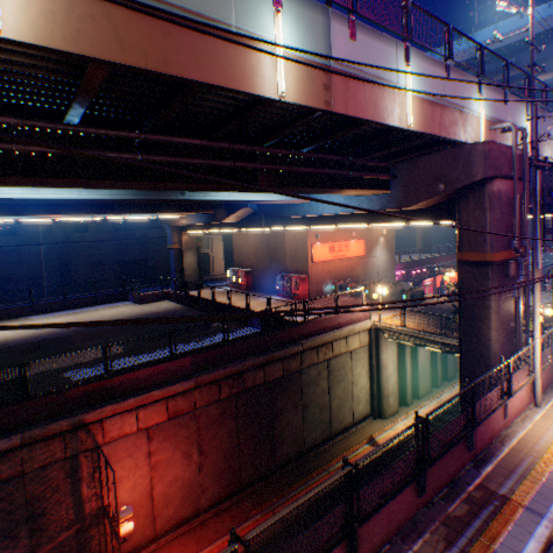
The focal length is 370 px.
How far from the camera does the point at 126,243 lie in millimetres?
46620

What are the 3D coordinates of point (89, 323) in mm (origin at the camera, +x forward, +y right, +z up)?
(3101, -1478, -352)

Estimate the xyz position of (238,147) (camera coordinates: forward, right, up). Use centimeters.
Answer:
(1103, -114, 393)

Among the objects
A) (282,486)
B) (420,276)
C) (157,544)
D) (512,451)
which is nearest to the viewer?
(512,451)

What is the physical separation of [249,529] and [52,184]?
50.2 feet

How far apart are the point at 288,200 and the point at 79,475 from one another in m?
14.6

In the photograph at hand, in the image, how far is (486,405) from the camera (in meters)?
10.8

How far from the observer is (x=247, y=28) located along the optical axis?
740 centimetres

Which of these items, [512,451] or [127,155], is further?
[512,451]

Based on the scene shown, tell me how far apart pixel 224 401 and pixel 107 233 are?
33899 mm

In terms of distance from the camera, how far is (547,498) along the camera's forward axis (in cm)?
858

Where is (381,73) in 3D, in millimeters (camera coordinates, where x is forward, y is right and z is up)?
(10049, 3009, 5822)

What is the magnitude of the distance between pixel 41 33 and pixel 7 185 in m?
5.43

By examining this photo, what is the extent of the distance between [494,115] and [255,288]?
89.1 feet

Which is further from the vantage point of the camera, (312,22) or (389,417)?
(389,417)

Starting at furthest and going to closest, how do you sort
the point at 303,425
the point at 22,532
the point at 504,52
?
the point at 504,52, the point at 303,425, the point at 22,532

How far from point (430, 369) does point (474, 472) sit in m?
18.5

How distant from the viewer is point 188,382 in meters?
16.4

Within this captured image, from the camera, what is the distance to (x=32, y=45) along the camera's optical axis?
545cm

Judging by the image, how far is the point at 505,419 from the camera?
11.4 m

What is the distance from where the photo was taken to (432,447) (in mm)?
9113

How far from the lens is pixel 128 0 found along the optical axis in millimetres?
3504

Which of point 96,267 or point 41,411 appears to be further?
point 96,267
